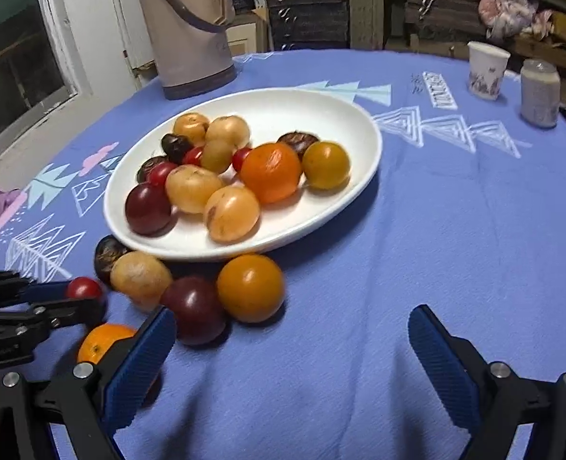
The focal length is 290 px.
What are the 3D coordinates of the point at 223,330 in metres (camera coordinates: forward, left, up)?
(0.157, 0.034, -0.056)

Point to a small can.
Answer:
(540,93)

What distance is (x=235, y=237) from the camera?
197 millimetres

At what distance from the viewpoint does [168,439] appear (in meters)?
0.120

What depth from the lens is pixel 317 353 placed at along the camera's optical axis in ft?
0.487

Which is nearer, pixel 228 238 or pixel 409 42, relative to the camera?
pixel 228 238

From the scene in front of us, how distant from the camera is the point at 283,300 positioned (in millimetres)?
160

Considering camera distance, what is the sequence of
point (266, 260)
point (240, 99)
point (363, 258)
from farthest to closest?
point (240, 99) → point (363, 258) → point (266, 260)

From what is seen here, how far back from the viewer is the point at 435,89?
0.381 m

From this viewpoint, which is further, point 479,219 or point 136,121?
point 136,121

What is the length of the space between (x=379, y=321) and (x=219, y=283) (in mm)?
92

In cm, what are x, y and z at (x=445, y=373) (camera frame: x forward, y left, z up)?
(7.6, -5.3, -4.7)

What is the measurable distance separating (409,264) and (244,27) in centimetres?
142.5

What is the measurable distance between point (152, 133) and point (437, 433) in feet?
1.218

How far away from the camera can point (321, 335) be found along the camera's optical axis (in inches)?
6.14

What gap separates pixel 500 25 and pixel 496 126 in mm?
1013

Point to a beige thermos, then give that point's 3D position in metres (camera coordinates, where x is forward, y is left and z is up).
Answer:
(188, 9), at (0.368, 0.160, 0.366)

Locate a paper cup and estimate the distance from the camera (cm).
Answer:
[486, 69], 31.5 cm

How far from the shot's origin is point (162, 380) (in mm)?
146

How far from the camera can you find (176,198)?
0.694ft
